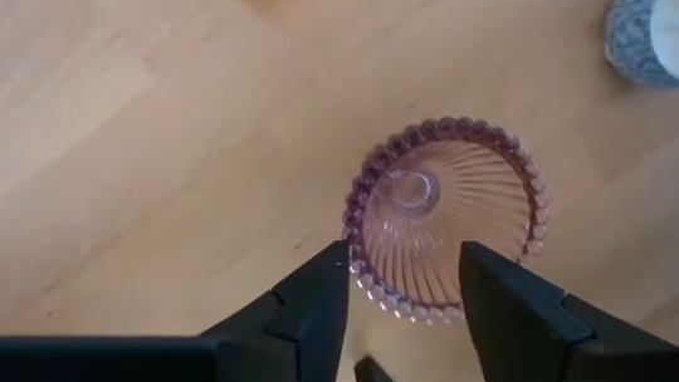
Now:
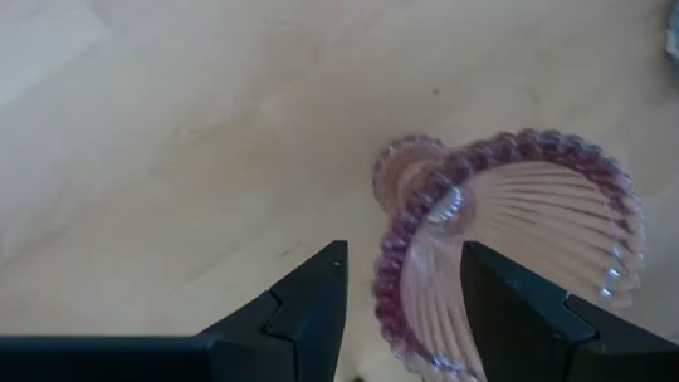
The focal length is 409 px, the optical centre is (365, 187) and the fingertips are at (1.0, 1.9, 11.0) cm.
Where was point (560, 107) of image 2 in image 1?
[517, 111]
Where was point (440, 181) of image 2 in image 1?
[387, 155]
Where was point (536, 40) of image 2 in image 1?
[491, 58]
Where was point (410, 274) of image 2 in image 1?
[383, 241]
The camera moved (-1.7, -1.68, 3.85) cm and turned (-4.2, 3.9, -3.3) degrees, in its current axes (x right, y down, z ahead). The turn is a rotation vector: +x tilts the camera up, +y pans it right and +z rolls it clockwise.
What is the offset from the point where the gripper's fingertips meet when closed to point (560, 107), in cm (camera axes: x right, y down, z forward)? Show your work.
Match in image 1: (517, 111)
Lens distortion: small
With the camera's turn undone = (517, 111) rotated by (4.2, -3.9, 3.3) degrees = (493, 90)
Parallax in x = 493 - 560 = -67 px
Pixels from centre = 493 - 365 = 128 px
Depth = (focal length * move right - pixels from centre * move ahead) / parallax = (409 * (-1.7) - 128 * 3.85) / (-67) = (-695.3 - 492.8) / (-67) = -1188.1 / (-67) = 17.7 cm
Right of the camera = (x - centre x) * depth / focal length = (560 - 365) * 17.7 / 409 = 8.4 cm
Down from the camera = (y - centre y) * depth / focal length = (107 - 187) * 17.7 / 409 = -3.5 cm
Offset = (right, down, depth) - fingertips = (8.4, -3.5, 17.7) - (1.0, 1.9, 11.0) = (7.4, -5.4, 6.7) cm
Between the fingers? no
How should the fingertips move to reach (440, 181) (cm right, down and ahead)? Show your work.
Match in image 1: (387, 155)
Lens distortion: small
With the camera's turn undone = (387, 155) rotated by (4.2, -3.9, 3.3) degrees = (362, 125)
Parallax in x = 362 - 440 = -78 px
Pixels from centre = 362 - 365 = -3 px
Depth = (focal length * move right - pixels from centre * move ahead) / parallax = (409 * (-1.7) - (-3) * 3.85) / (-78) = (-695.3 - (-11.55)) / (-78) = -683.75 / (-78) = 8.8 cm
Right of the camera = (x - centre x) * depth / focal length = (440 - 365) * 8.8 / 409 = 1.6 cm
Down from the camera = (y - centre y) * depth / focal length = (181 - 187) * 8.8 / 409 = -0.1 cm
Offset = (right, down, depth) - fingertips = (1.6, -0.1, 8.8) - (1.0, 1.9, 11.0) = (0.6, -2.0, -2.2) cm
Between the fingers? no
